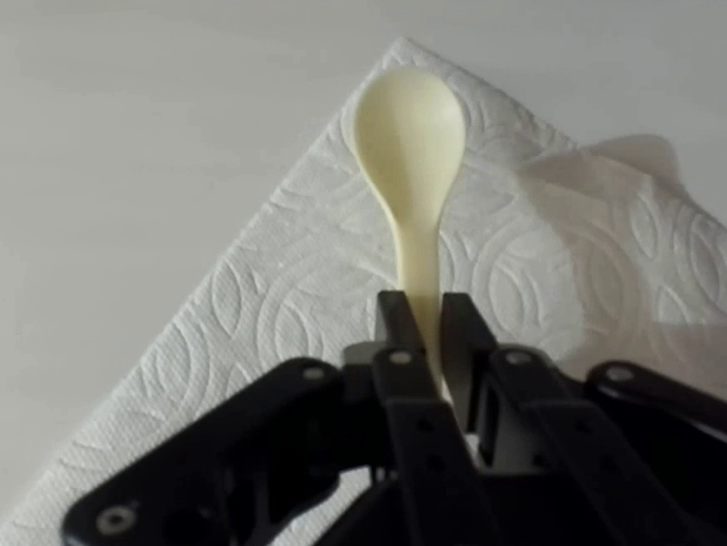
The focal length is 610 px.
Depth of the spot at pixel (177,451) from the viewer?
approximately 3.8 in
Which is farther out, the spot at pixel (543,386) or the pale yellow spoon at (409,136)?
the pale yellow spoon at (409,136)
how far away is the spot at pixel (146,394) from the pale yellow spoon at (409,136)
approximately 4.6 in
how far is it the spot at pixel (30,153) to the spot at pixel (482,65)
approximately 6.8 in
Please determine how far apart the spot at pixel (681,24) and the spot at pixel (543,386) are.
approximately 8.3 in
